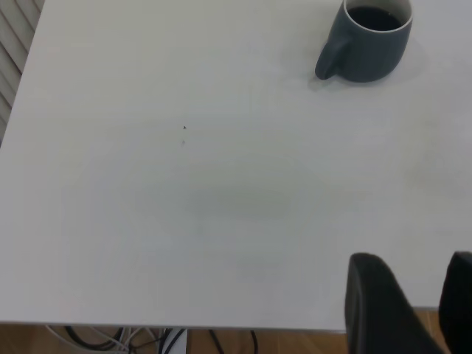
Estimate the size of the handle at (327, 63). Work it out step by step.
Real span ≈ 5.7 cm
Endpoints: (320, 79), (341, 36)
Span in pixels = √((341 - 320)² + (79 - 36)²) = 48 px
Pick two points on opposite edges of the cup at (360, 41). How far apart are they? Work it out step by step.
Real span ≈ 9.2 cm
Endpoints: (327, 41), (406, 41)
Span in pixels = 406 - 327 = 79 px
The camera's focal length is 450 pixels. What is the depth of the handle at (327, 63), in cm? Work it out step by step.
Depth = focal length · real span / span in pixels = 450 · 5.7 / 48 = 53.4 cm
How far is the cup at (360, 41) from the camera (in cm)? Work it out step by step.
Depth = focal length · real span / span in pixels = 450 · 9.2 / 79 = 52.4 cm
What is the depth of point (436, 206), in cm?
50.7
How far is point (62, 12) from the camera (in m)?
0.64
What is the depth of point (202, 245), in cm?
48.8
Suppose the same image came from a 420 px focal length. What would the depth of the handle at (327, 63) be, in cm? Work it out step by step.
Depth = focal length · real span / span in pixels = 420 · 5.7 / 48 = 49.9 cm
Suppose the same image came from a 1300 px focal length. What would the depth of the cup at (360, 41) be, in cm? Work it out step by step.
Depth = focal length · real span / span in pixels = 1300 · 9.2 / 79 = 151.4 cm
